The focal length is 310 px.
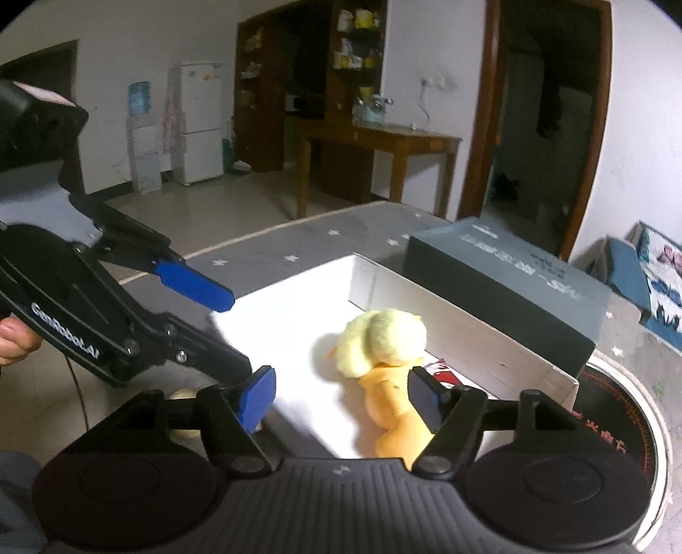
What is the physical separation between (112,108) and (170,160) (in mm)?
1014

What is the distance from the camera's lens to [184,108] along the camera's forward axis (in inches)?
102.35

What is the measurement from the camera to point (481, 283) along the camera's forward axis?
0.342 metres

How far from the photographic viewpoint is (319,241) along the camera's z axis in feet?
1.796

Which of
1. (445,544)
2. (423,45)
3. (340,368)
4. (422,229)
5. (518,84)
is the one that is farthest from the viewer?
(518,84)

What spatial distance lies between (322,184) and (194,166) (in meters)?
1.465

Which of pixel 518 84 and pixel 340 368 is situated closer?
pixel 340 368

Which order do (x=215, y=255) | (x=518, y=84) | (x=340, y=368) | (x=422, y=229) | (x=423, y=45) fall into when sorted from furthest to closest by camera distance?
1. (x=518, y=84)
2. (x=423, y=45)
3. (x=422, y=229)
4. (x=215, y=255)
5. (x=340, y=368)

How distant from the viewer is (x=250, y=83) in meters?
3.128

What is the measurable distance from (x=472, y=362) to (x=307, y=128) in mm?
1963

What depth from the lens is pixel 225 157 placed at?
11.217 feet

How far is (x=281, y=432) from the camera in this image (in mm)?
218

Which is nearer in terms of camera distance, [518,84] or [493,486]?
[493,486]

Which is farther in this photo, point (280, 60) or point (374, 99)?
point (280, 60)

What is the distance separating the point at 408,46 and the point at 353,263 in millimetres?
2366

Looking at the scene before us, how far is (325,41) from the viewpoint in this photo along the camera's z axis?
2751 millimetres

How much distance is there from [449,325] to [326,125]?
1.805 m

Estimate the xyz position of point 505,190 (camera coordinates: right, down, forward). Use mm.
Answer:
(2013, -1221, 3338)

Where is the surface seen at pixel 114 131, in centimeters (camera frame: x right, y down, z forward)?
(-249.9, -176.5, 249.2)

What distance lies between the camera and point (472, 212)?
221.6cm

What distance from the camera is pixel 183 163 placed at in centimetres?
293.9

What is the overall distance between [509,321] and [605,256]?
1484mm

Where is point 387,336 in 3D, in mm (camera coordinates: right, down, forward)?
(36, 34, 235)
